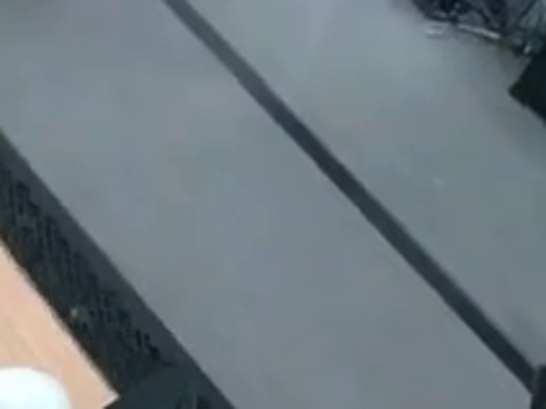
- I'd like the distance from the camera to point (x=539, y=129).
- 277 cm
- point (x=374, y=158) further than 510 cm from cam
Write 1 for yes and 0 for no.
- 0
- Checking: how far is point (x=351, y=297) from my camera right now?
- 193 cm
